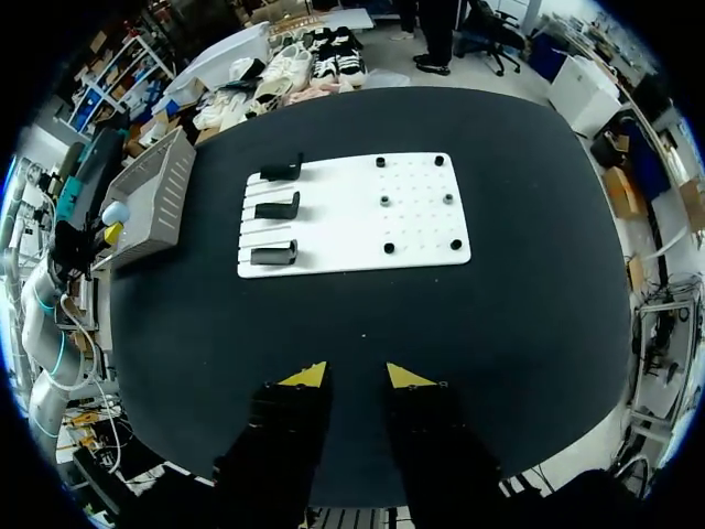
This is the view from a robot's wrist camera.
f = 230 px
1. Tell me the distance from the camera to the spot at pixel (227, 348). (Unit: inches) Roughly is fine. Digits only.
11
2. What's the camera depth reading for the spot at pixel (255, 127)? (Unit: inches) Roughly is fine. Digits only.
13
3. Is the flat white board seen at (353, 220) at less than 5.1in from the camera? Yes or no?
no
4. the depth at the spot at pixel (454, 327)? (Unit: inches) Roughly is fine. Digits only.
10
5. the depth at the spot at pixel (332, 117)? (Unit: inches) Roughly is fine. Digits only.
13
